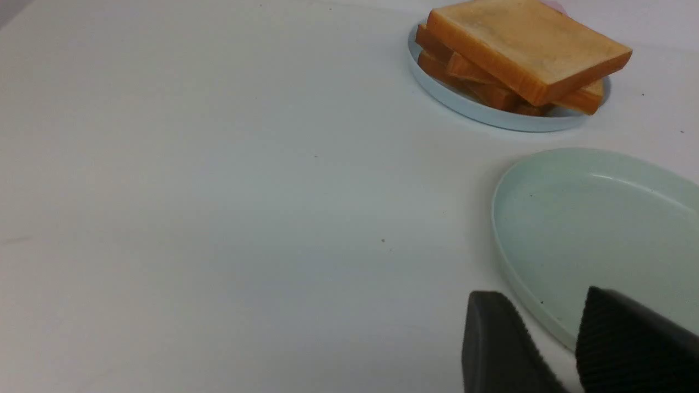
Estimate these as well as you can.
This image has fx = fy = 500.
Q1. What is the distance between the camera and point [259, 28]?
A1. 0.47 m

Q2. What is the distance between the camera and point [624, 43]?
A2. 0.56 m

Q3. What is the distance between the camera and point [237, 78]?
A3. 0.41 m

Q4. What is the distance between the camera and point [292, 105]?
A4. 0.39 m

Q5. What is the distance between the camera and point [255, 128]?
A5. 0.36 m

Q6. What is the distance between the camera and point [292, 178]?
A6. 0.33 m

